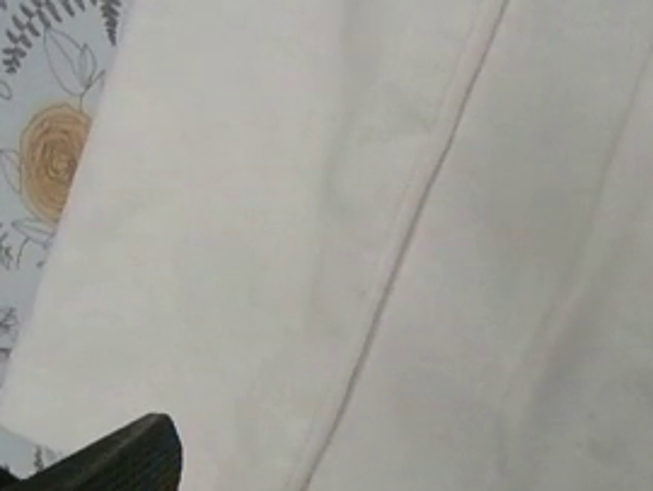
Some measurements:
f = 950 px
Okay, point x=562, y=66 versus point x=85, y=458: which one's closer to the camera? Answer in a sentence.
That's point x=85, y=458.
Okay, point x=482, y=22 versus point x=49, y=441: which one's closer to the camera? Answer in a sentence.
That's point x=482, y=22.
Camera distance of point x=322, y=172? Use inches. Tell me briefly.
Approximately 11.0 inches.
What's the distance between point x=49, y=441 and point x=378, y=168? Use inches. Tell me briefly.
Approximately 6.3 inches.
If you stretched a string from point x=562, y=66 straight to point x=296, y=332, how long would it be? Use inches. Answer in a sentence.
My estimate is 4.3 inches.
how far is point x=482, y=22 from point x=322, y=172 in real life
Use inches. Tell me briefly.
Straight line: 2.5 inches.
